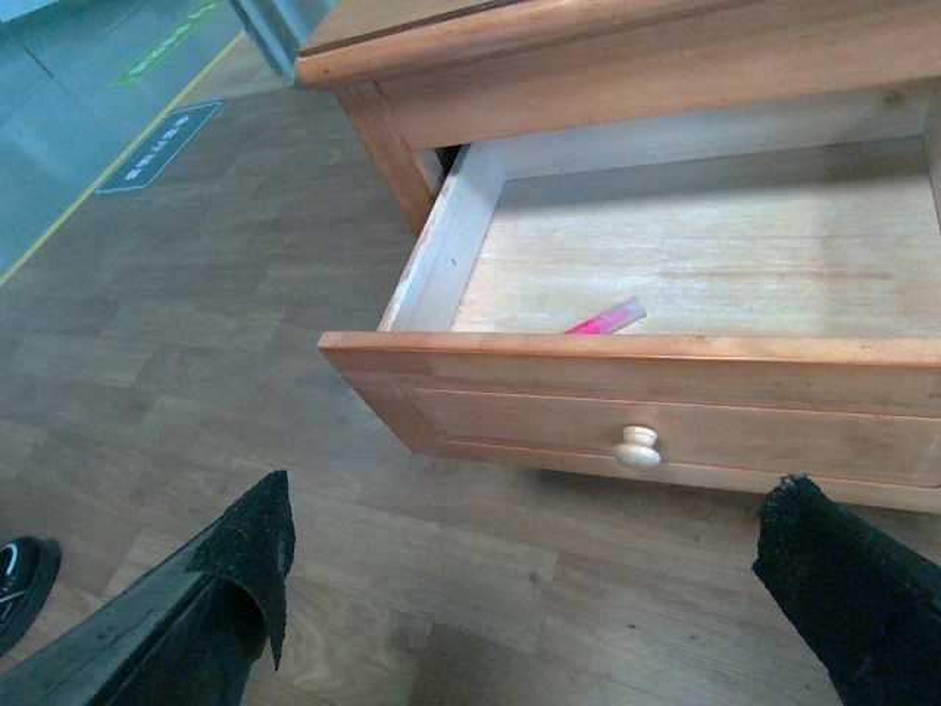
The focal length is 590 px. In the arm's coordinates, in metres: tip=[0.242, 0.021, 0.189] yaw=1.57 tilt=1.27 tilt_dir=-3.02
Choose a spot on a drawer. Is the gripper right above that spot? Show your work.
Drawer: pixel (706, 428)
Where the gripper would land: below the image
Error right in the image ≈ 0.049 m
Error up in the image ≈ 0.129 m
Image right, in the arm's axes = (cos(yaw), sin(yaw)) = (cos(1.57), sin(1.57)) = (0.001, 1.000)
Image up, in the arm's axes = (-sin(yaw), cos(yaw)) = (-1.000, 0.001)
Move = error right * image right + error up * image up = 0.049 * (0.001, 1.000) + 0.129 * (-1.000, 0.001) = (-0.129, 0.049) m
Goal = tip + move = (0.242, 0.021) + (-0.129, 0.049) = (0.113, 0.070) m
Distance to move = sqrt((-0.129)^2 + 0.049^2) = 0.138 m
Lined up (within 0.02 m)? 0.138 >= 0.02, so no
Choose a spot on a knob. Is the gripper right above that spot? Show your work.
Knob: pixel (638, 446)
Where the gripper would land: below the image
Error right in the image ≈ 0.013 m
Error up in the image ≈ 0.127 m
Image right, in the arm's axes = (cos(yaw), sin(yaw)) = (cos(1.57), sin(1.57)) = (0.001, 1.000)
Image up, in the arm's axes = (-sin(yaw), cos(yaw)) = (-1.000, 0.001)
Move = error right * image right + error up * image up = 0.013 * (0.001, 1.000) + 0.127 * (-1.000, 0.001) = (-0.127, 0.013) m
Goal = tip + move = (0.242, 0.021) + (-0.127, 0.013) = (0.115, 0.034) m
Distance to move = sqrt((-0.127)^2 + 0.013^2) = 0.128 m
Lined up (within 0.02 m)? 0.128 >= 0.02, so no
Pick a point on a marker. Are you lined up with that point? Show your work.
Marker: pixel (606, 318)
Where the gripper would land: below the image
Error right in the image ≈ 0.009 m
Error up in the image ≈ 0.252 m
Image right, in the arm's axes = (cos(yaw), sin(yaw)) = (cos(1.57), sin(1.57)) = (0.001, 1.000)
Image up, in the arm's axes = (-sin(yaw), cos(yaw)) = (-1.000, 0.001)
Move = error right * image right + error up * image up = 0.009 * (0.001, 1.000) + 0.252 * (-1.000, 0.001) = (-0.252, 0.009) m
Goal = tip + move = (0.242, 0.021) + (-0.252, 0.009) = (-0.010, 0.030) m
Distance to move = sqrt((-0.252)^2 + 0.009^2) = 0.252 m
Lined up (within 0.02 m)? 0.252 >= 0.02, so no
